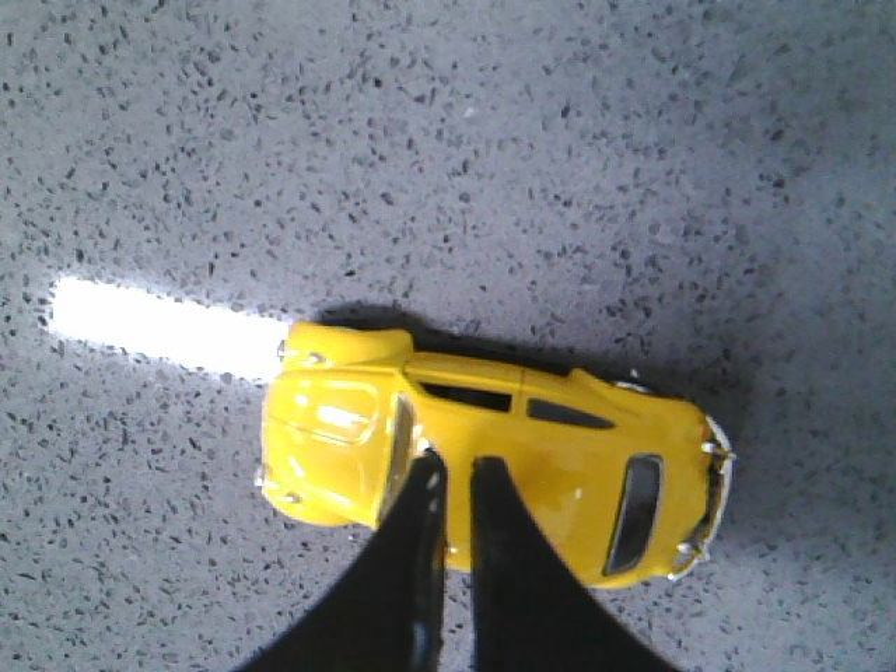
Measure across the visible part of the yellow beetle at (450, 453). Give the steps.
Physical size ≈ 10.4 cm
Opposite edges: (263, 412), (721, 513)
Apparent size = √((721 − 263)² + (513 − 412)²) = 469 px
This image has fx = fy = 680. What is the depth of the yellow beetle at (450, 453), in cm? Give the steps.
Depth = focal length × physical size ÷ apparent size = 680 × 10.4 ÷ 469 = 15.1 cm
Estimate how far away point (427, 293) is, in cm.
16.9
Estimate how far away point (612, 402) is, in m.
0.145
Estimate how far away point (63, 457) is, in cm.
18.3
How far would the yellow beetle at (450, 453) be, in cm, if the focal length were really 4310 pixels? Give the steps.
Depth = focal length × physical size ÷ apparent size = 4310 × 10.4 ÷ 469 = 95.6 cm
